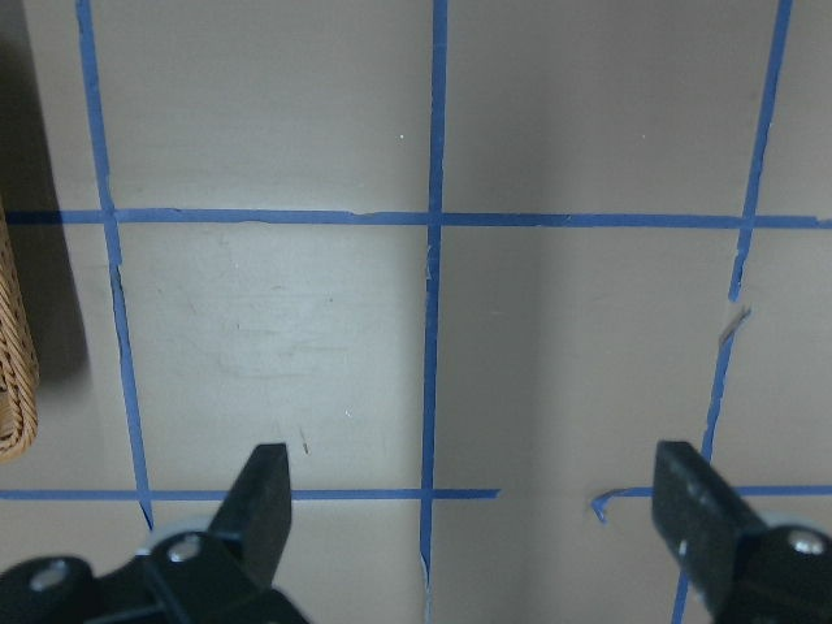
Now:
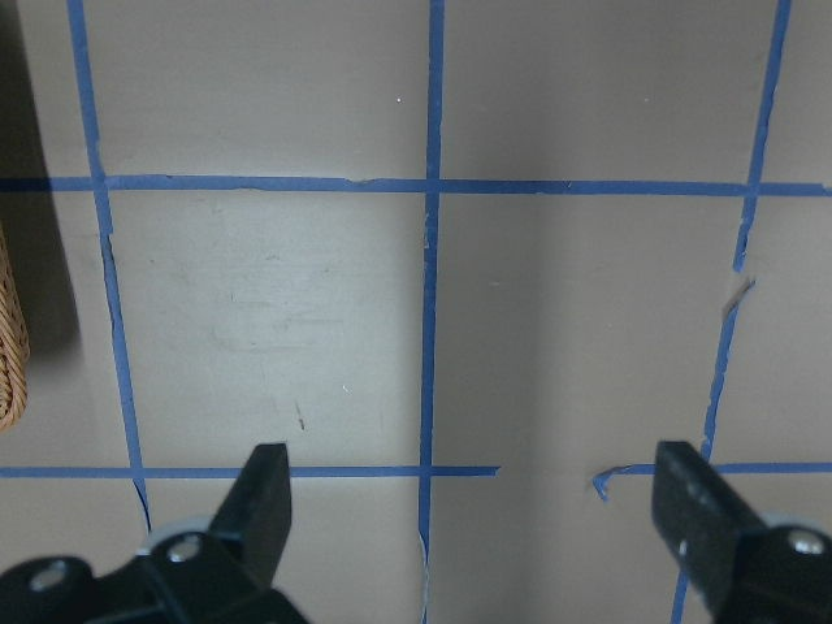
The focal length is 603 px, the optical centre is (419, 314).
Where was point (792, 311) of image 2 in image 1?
[786, 339]
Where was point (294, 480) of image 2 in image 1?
[297, 501]
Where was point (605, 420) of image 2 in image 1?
[603, 445]
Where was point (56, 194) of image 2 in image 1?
[67, 226]
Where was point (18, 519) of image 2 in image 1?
[28, 540]
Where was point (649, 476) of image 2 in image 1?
[647, 497]
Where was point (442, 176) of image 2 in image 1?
[444, 209]
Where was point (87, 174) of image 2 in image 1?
[97, 208]
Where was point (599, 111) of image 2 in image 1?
[598, 146]
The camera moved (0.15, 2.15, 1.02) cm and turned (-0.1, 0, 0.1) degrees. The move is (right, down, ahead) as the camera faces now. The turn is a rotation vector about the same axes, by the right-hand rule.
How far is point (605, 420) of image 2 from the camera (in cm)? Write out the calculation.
Same point in image 1: (603, 445)
Lens distortion: small
Corrected for the turn = (603, 445) rotated by (0.1, 0, -0.1) degrees = (603, 444)
Parallax in y = 444 - 420 = 24 px
Pixels from centre = 444 - 314 = 130 px
Depth = (focal length * move down - pixels from centre * move ahead) / parallax = (603 * 2.15 - 130 * 1.02) / 24 = (1296.45 - 132.6) / 24 = 1163.85 / 24 = 48.5 cm
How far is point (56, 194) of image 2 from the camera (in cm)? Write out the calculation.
Same point in image 1: (67, 226)
Lens distortion: small
Corrected for the turn = (67, 226) rotated by (0.1, 0, -0.1) degrees = (67, 226)
Parallax in y = 226 - 194 = 32 px
Pixels from centre = 226 - 314 = -88 px
Depth = (focal length * move down - pixels from centre * move ahead) / parallax = (603 * 2.15 - (-88) * 1.02) / 32 = (1296.45 - (-89.76)) / 32 = 1386.21 / 32 = 43.3 cm
